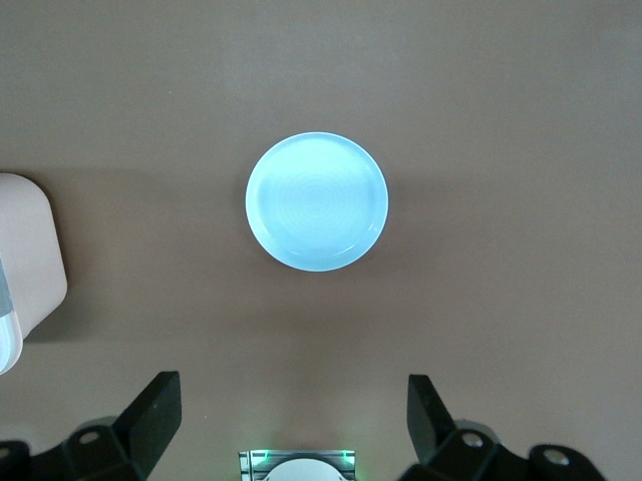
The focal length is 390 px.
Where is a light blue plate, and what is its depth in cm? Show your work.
Position in the image: (318, 200)
Endpoints: (245, 202), (388, 202)
Size in the image = 388 - 245 = 143 px
Real size ≈ 18.6 cm
Depth = focal length × real size / size in the image = 390 × 18.6 / 143 = 50.7 cm
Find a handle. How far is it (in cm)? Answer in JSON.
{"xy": [26, 271], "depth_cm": 44.3}
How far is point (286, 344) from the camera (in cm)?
59.0
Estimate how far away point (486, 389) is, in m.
0.622
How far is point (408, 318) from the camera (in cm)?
57.8
